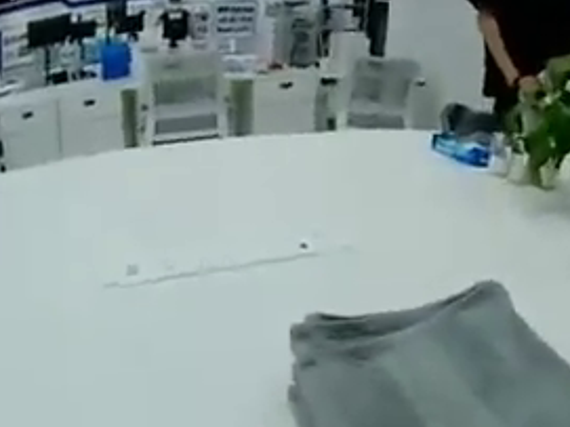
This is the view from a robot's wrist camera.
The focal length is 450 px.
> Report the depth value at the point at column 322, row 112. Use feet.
9.5
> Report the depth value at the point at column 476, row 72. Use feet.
9.8
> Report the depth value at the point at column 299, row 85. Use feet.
9.0
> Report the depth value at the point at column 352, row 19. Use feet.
18.7
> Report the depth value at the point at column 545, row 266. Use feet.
1.6
